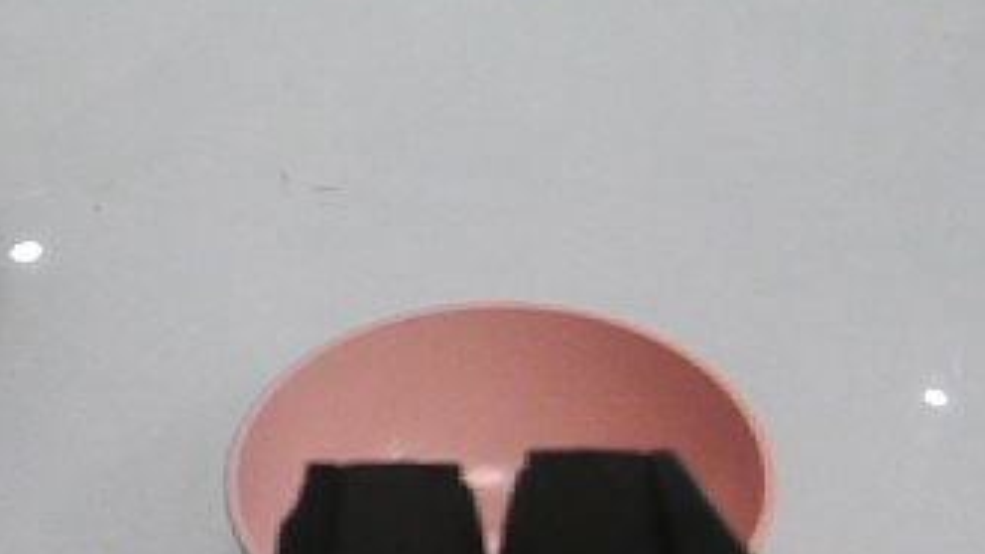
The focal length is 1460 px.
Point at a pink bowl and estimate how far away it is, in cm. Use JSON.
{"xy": [483, 382], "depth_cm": 42.9}
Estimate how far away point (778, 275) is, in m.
0.545
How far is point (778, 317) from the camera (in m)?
0.521
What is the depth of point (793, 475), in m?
0.447
